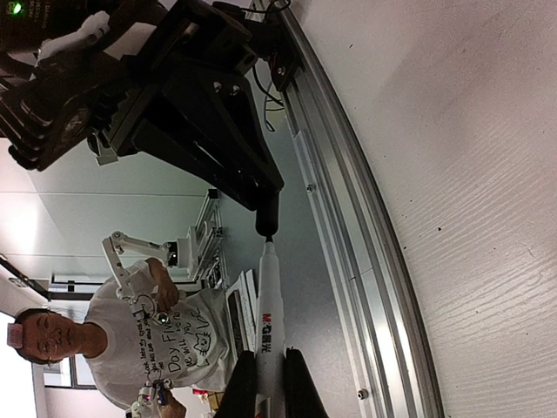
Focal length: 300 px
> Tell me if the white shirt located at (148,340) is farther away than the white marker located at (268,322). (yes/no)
Yes.
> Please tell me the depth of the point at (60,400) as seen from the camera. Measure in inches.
Around 128.1 inches.
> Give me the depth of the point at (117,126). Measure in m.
Around 0.149 metres.
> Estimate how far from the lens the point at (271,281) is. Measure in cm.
Around 11.4 centimetres.
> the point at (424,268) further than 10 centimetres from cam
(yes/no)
Yes.
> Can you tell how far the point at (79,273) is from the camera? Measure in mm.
Around 2849 millimetres.
